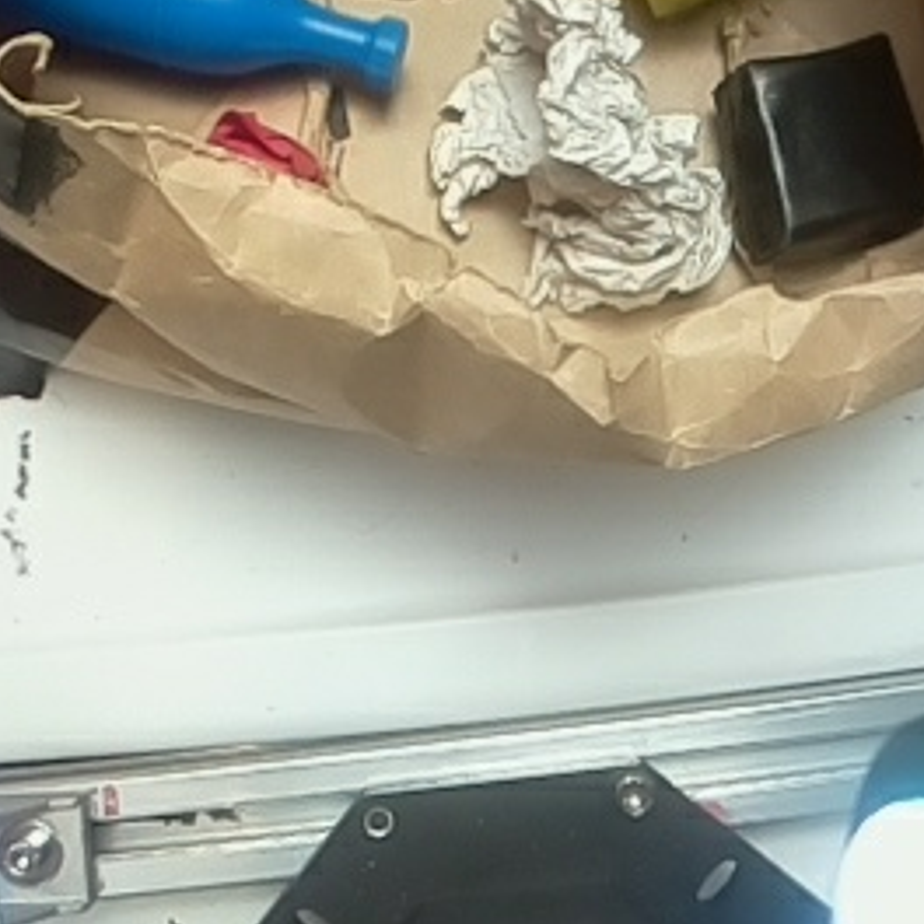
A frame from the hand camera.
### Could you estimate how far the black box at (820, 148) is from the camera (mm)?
267

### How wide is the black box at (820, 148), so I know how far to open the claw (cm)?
5

